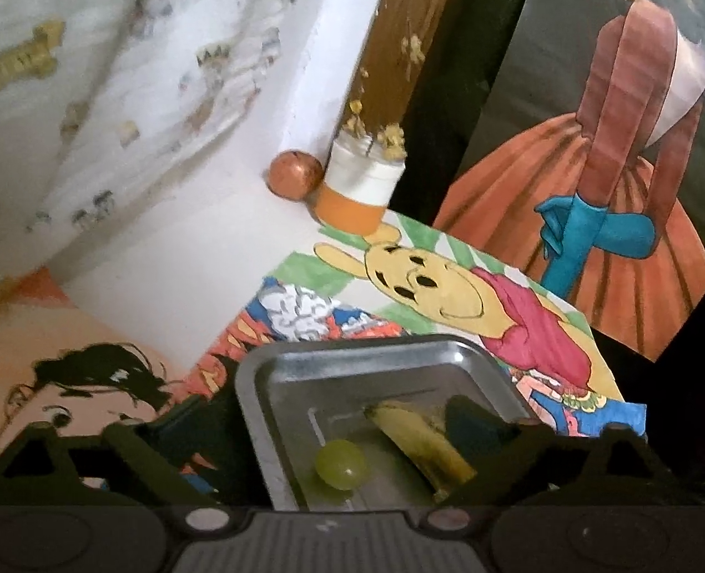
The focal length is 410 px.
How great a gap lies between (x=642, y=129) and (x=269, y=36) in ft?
2.119

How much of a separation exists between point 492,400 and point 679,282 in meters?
0.674

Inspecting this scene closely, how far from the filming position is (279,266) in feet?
1.189

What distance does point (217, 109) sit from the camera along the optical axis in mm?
307

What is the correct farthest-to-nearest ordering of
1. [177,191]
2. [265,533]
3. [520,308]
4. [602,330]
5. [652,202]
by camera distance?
[602,330], [652,202], [520,308], [177,191], [265,533]

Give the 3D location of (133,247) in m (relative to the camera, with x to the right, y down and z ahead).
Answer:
(-0.180, -0.034, 0.305)

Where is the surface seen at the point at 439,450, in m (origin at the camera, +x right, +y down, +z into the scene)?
(0.049, 0.090, 0.211)

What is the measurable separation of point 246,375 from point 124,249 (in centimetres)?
16.3

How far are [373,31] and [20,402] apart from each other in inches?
20.52

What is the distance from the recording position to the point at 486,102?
64.2 cm

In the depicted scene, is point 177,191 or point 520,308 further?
point 520,308

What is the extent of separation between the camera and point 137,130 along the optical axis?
235 millimetres

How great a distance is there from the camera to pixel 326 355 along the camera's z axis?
26.9 cm

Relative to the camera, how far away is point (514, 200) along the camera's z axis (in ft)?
2.300

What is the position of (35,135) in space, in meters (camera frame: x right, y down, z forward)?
(-0.156, -0.078, 0.150)

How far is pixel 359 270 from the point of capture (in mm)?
411

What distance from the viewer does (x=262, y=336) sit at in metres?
0.280

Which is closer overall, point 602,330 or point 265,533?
point 265,533

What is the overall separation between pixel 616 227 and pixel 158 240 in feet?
2.441

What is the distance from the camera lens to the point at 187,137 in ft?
0.928

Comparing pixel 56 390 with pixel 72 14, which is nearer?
pixel 72 14

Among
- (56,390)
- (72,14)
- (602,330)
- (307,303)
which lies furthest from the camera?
(602,330)

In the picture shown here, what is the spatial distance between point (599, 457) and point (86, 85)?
26.4 cm
